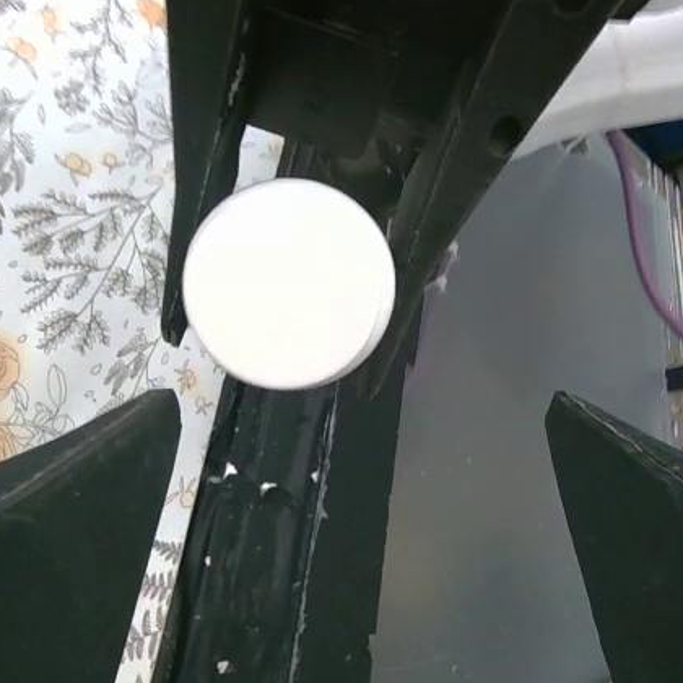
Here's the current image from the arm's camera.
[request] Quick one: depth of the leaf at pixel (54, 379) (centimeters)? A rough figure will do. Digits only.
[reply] 31
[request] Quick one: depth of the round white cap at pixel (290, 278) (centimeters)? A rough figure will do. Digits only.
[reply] 14
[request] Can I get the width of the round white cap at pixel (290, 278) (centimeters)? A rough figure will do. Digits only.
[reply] 4
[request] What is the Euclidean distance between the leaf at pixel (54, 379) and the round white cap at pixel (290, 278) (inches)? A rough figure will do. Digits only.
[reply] 9
